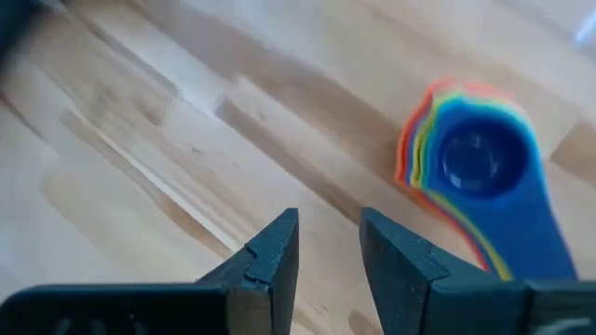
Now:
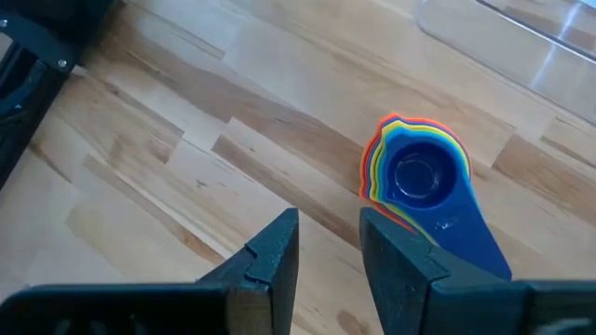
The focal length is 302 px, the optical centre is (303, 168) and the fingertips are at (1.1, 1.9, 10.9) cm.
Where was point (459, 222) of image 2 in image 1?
[521, 219]
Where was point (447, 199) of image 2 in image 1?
[509, 192]
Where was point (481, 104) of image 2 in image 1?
[544, 80]
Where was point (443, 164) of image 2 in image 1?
[509, 148]
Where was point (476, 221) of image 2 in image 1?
[543, 219]
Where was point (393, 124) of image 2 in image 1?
[449, 96]
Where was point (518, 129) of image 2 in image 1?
[587, 114]
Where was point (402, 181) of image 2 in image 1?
[452, 166]
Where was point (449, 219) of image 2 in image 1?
[509, 213]
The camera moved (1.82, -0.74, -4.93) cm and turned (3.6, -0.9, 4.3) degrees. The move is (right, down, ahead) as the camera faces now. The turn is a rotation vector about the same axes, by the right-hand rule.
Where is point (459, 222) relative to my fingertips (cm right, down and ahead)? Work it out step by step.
Same point in image 1: (521, 219)
Lens distortion: small
Corrected for the turn = (521, 219) rotated by (-3.6, 0.9, -4.3) degrees = (535, 222)
Parallax in x = 535 - 459 = 76 px
Pixels from centre = 535 - 303 = 232 px
Depth = (focal length * move right - pixels from centre * move ahead) / parallax = (302 * 1.82 - 232 * (-4.93)) / 76 = (549.64 - (-1143.76)) / 76 = 1693.4 / 76 = 22.3 cm
Right of the camera = (x - centre x) * depth / focal length = (459 - 303) * 22.3 / 302 = 11.5 cm
Down from the camera = (y - centre y) * depth / focal length = (222 - 168) * 22.3 / 302 = 4.0 cm
Offset = (right, down, depth) - fingertips = (11.5, 4.0, 22.3) - (1.1, 1.9, 10.9) = (10.4, 2.1, 11.4) cm
Is that point where the fingertips would close? no
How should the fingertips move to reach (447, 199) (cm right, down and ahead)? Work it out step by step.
Same point in image 1: (509, 192)
Lens distortion: small
Corrected for the turn = (509, 192) rotated by (-3.6, 0.9, -4.3) degrees = (519, 196)
Parallax in x = 519 - 447 = 72 px
Pixels from centre = 519 - 303 = 216 px
Depth = (focal length * move right - pixels from centre * move ahead) / parallax = (302 * 1.82 - 216 * (-4.93)) / 72 = (549.64 - (-1064.88)) / 72 = 1614.52 / 72 = 22.4 cm
Right of the camera = (x - centre x) * depth / focal length = (447 - 303) * 22.4 / 302 = 10.7 cm
Down from the camera = (y - centre y) * depth / focal length = (199 - 168) * 22.4 / 302 = 2.3 cm
Offset = (right, down, depth) - fingertips = (10.7, 2.3, 22.4) - (1.1, 1.9, 10.9) = (9.6, 0.4, 11.5) cm
Is that point where the fingertips would close? no
